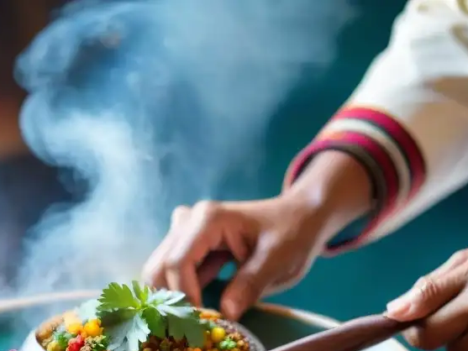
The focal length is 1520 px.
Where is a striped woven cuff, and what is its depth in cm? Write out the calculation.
Location: (375, 157)
Opposite edges: (342, 109), (396, 211)
Span in the image = sqrt((396 - 342)^2 + (211 - 109)^2) = 115 px
Physical span ≈ 8.3 cm
Distance from the camera = focal length * physical span / span in the image = 1520 * 8.3 / 115 = 109.7 cm
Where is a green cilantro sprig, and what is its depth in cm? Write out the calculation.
Location: (146, 316)
Opposite edges: (96, 311), (207, 326)
Span in the image = sqrt((207 - 96)^2 + (326 - 311)^2) = 112 px
Physical span ≈ 6.6 cm
Distance from the camera = focal length * physical span / span in the image = 1520 * 6.6 / 112 = 89.6 cm
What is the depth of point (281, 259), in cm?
105.9
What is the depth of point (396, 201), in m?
1.126
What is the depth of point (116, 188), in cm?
122.9
